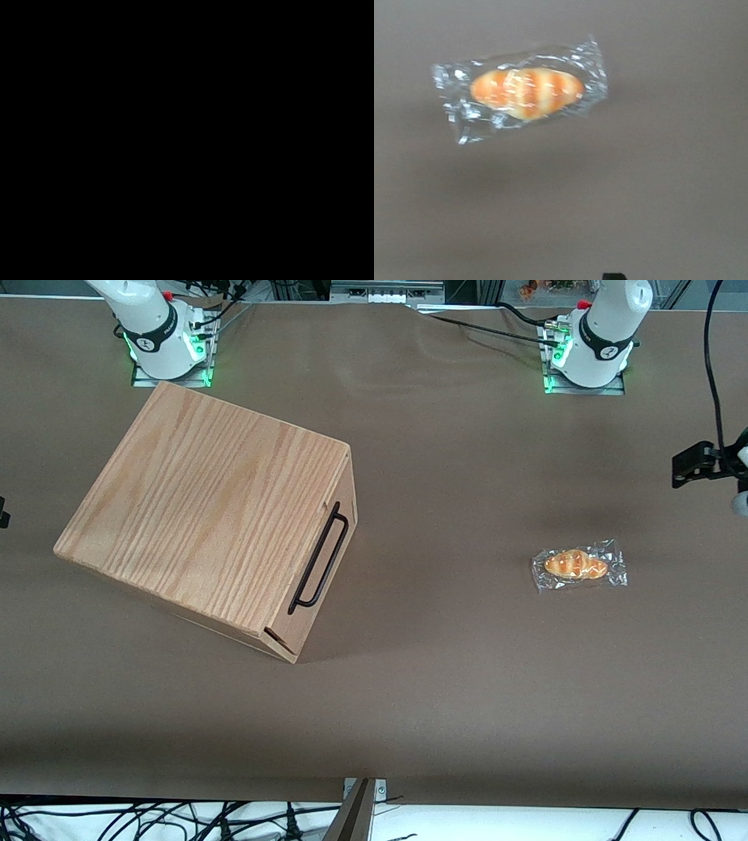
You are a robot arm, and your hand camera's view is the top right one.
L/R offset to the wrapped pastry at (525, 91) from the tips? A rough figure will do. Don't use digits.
four centimetres to the right
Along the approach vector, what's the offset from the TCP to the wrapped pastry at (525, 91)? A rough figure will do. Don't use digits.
thirty-seven centimetres
